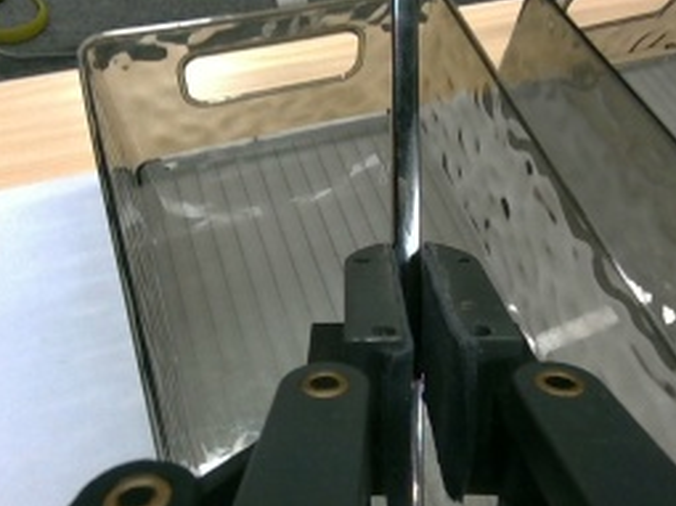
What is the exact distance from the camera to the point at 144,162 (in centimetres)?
28.7

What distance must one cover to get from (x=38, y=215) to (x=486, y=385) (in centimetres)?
25.7

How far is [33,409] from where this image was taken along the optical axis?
22.9cm

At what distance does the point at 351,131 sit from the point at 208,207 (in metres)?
0.09

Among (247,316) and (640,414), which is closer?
(640,414)

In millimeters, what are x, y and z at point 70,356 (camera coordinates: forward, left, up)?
(241, 110, -43)

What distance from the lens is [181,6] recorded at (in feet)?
4.68

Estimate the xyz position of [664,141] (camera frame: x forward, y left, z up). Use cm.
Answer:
(22.0, -12.8, 4.4)

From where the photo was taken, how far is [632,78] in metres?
0.35

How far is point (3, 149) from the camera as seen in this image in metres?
0.31

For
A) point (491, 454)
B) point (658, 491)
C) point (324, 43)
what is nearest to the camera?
point (658, 491)

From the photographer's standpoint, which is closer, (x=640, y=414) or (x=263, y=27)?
(x=640, y=414)

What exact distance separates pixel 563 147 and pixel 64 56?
1318 millimetres

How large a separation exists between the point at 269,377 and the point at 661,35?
1.026ft

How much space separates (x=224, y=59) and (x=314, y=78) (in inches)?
1.94

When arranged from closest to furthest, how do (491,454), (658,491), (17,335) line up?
(658,491) → (491,454) → (17,335)

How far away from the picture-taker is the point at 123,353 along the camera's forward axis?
0.24 meters

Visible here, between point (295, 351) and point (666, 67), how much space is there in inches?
11.67

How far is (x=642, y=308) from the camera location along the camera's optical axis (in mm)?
182

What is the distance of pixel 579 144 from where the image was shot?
26.9 centimetres

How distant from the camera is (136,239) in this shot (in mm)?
217

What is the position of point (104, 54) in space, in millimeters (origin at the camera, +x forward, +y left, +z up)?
(231, 92, 79)

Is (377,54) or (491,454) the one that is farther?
(377,54)
